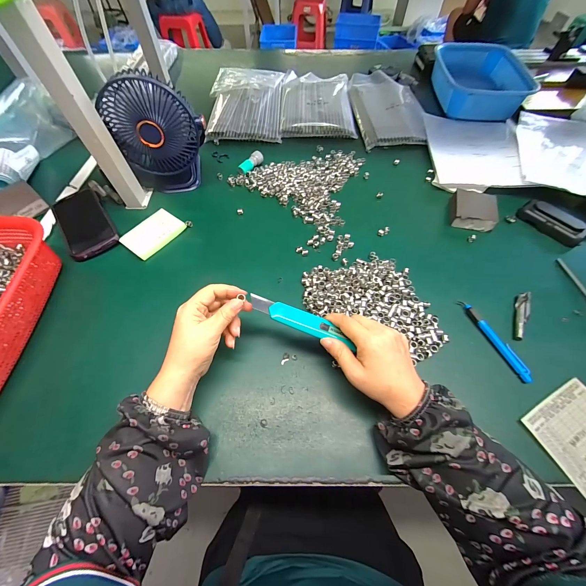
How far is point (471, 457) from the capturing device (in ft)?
0.80

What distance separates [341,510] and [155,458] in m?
0.47

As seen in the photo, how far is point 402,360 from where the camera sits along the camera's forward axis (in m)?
0.28

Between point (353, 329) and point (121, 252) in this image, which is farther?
point (121, 252)

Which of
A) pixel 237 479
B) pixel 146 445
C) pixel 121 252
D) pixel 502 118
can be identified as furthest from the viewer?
pixel 502 118

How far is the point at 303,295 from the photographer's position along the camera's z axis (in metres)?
0.40

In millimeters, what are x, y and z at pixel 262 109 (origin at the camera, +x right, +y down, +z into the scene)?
(-79, -470, 675)

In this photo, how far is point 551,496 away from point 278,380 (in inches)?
10.92

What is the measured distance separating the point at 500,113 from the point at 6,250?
109.5 centimetres

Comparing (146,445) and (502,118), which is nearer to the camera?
(146,445)

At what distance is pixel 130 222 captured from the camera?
19.35 inches

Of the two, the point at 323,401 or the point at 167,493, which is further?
the point at 323,401

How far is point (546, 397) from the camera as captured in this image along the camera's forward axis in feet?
1.09

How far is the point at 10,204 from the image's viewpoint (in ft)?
1.63

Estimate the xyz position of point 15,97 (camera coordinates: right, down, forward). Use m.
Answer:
(-0.606, -0.426, 0.575)

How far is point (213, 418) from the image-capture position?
0.32 metres

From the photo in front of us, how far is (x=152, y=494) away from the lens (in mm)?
245

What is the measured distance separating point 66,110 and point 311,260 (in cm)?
40.2

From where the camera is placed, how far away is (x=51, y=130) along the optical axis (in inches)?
26.35

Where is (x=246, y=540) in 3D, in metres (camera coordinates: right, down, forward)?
(-0.069, 0.364, 0.389)

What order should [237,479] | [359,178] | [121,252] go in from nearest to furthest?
[237,479] → [121,252] → [359,178]

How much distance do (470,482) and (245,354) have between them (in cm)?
27.1

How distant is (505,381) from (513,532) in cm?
18.2
